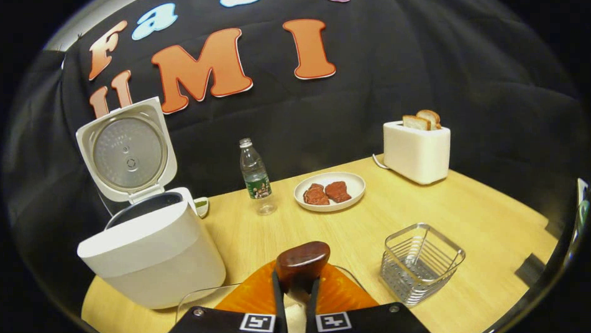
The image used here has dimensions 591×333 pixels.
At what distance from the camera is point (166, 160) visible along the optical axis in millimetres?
419

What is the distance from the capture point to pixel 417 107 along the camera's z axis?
0.74 meters

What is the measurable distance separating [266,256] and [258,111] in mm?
535

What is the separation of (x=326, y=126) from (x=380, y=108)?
24.7 centimetres

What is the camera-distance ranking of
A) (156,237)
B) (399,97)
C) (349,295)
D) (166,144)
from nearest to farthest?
(349,295) → (156,237) → (166,144) → (399,97)

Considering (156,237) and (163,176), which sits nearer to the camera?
(156,237)

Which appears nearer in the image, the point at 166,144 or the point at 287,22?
the point at 166,144

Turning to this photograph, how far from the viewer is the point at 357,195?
48.3 cm

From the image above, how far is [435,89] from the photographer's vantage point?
686 mm

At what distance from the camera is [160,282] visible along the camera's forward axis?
0.627ft

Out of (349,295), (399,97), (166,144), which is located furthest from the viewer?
(399,97)

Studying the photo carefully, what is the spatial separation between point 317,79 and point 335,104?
0.407 feet

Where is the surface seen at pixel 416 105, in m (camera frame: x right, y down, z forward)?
(0.543, -0.313, 0.738)

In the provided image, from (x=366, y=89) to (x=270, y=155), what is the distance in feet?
1.58

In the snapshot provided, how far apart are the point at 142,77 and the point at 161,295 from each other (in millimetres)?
844

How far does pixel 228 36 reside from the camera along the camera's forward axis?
558 mm

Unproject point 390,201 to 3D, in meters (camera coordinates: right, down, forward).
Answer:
(0.243, 0.099, 0.461)

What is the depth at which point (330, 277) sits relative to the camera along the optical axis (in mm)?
104

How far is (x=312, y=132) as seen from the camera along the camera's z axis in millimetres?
730

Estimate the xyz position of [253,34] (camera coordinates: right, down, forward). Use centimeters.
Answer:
(-15.0, -55.3, 57.2)

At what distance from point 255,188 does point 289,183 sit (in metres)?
0.22

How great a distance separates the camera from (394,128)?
1.756 feet

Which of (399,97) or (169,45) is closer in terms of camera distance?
(169,45)
